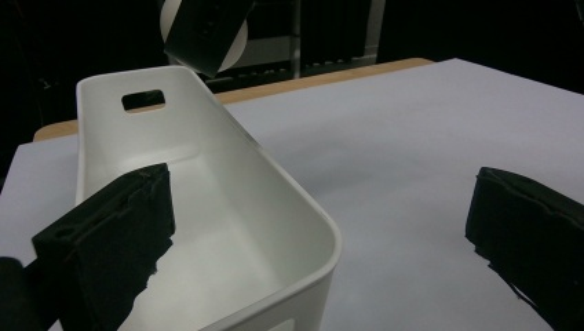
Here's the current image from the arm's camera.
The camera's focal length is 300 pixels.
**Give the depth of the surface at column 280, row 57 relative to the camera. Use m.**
approximately 1.944 m

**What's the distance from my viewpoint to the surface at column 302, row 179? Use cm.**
approximately 31.3 cm

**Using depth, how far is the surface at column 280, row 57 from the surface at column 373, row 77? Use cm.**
approximately 149.9 cm

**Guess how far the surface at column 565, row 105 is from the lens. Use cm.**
approximately 46.9 cm

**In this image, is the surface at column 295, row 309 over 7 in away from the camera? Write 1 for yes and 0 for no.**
0

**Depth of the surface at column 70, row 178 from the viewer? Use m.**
approximately 0.307 m

